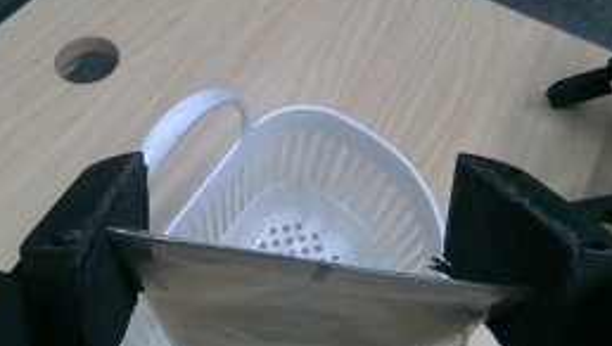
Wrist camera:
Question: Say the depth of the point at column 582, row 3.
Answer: approximately 1.386 m

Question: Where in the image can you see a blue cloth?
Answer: not in frame

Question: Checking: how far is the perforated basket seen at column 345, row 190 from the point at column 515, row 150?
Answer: approximately 0.162 m

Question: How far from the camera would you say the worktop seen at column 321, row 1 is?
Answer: approximately 0.444 m

